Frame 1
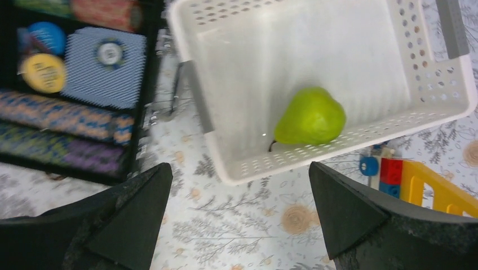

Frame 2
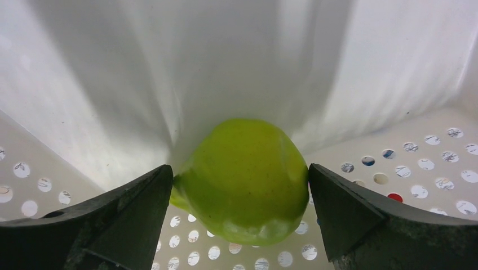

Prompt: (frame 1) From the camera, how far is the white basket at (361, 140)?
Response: 27.5 centimeters

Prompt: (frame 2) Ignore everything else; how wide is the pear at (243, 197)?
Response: 6.8 centimeters

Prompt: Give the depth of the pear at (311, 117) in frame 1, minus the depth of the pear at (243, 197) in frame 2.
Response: 16.0 centimeters

